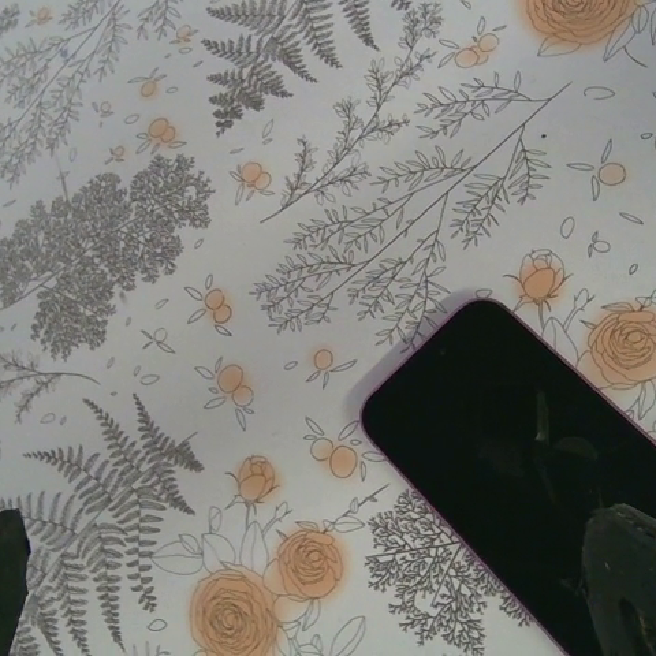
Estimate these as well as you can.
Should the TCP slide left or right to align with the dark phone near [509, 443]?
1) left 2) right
2) right
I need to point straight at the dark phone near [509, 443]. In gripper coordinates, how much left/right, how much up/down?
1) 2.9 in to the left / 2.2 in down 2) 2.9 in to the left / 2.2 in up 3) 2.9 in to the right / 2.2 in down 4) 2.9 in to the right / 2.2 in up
3) 2.9 in to the right / 2.2 in down
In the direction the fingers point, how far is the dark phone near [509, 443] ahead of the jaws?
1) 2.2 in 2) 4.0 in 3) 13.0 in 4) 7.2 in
2) 4.0 in
